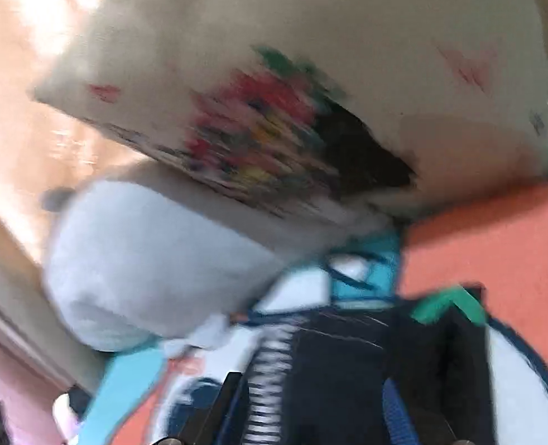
The surface at [210, 213] is how far from the surface at [546, 166]?
27.6 centimetres
The surface at [365, 216] is how far from the surface at [172, 167]?
16.9 centimetres
The surface at [243, 347] is how far from the surface at [329, 395]?
15.8 centimetres
the depth at the surface at [243, 347]?
28.4 centimetres
Estimate how far from the lens the surface at [546, 166] is.
19.5 centimetres
Estimate depth: the surface at [329, 395].
13.8 centimetres
